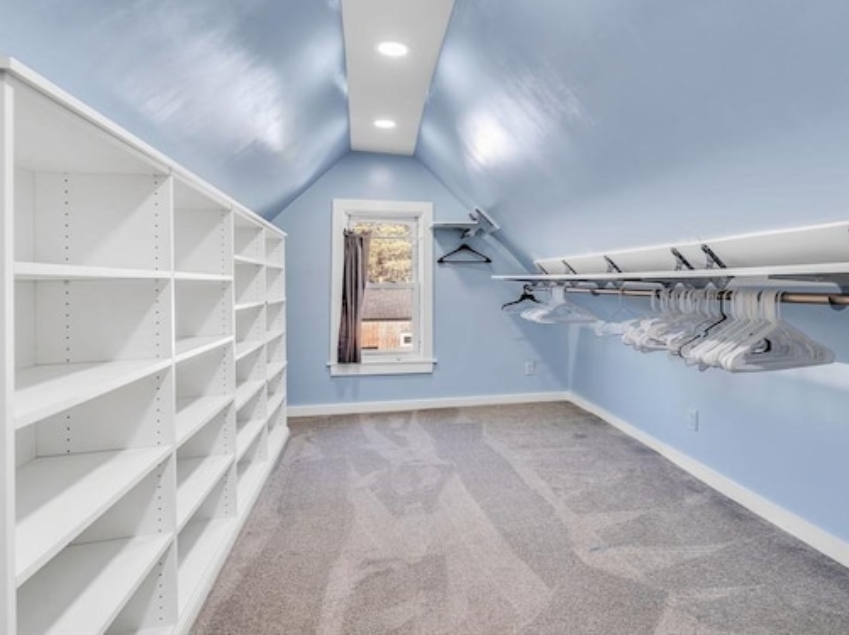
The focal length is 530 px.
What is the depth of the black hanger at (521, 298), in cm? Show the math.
Edge pixels: (500, 308), (540, 300)
Actual size ≈ 38.7 cm
Size in the image = sqrt((540 - 500)^2 + (308 - 300)^2) = 41 px
Depth = focal length * actual size / size in the image = 530 * 38.7 / 41 = 500.3 cm
